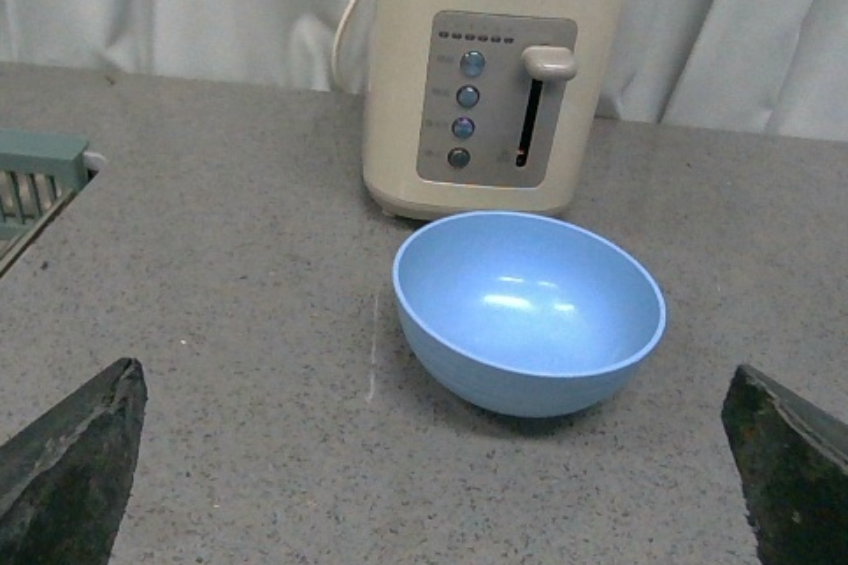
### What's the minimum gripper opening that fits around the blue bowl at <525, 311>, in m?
Around 0.131 m across.

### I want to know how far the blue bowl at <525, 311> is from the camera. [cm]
The blue bowl at <525, 311> sits about 41.5 cm away.

